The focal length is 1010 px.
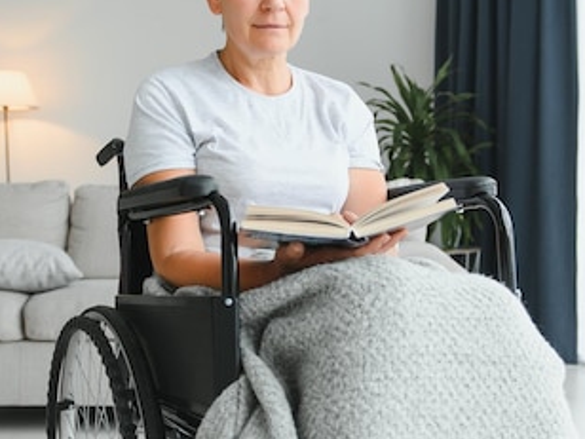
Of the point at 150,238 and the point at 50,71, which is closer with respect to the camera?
the point at 150,238

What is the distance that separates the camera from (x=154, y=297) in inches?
49.2

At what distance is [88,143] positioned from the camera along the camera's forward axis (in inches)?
211

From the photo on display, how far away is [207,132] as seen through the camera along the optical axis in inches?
55.6

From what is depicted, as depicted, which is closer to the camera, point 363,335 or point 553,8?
point 363,335

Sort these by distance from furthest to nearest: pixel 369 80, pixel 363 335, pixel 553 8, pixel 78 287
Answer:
pixel 369 80, pixel 553 8, pixel 78 287, pixel 363 335

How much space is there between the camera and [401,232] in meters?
1.15

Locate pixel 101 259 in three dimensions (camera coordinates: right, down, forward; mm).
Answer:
(-673, 141, 3535)

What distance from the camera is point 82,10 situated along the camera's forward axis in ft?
17.5

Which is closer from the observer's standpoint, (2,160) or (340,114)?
(340,114)

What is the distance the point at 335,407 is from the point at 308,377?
0.05m

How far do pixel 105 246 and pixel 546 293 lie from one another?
1715 millimetres

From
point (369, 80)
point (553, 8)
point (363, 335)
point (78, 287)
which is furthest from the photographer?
point (369, 80)

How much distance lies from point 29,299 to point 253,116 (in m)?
1.74

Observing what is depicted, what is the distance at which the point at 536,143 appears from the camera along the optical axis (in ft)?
13.6

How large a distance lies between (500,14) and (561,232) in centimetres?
103

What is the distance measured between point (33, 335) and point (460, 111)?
2505mm

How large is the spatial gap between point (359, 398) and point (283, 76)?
686 mm

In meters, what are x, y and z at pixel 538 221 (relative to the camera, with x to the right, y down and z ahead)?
(0.97, 0.01, 4.04)

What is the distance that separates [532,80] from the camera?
416 centimetres

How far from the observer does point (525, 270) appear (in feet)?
13.5

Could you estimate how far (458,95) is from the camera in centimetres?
451

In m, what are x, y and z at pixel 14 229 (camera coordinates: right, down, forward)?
(-0.97, 0.03, 3.47)
